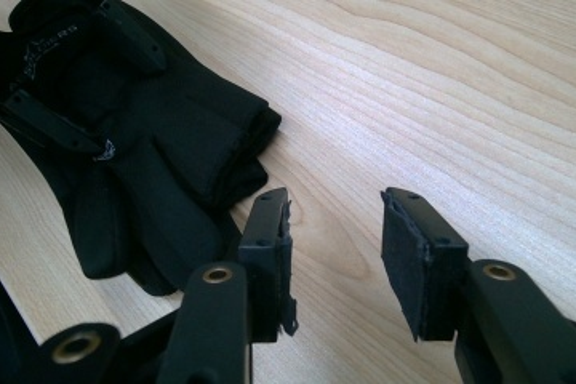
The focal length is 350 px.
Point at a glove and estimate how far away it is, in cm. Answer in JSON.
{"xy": [143, 135], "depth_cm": 16.8}
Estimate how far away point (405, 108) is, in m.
0.167
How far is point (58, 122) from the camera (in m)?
0.157
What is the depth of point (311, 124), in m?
0.173
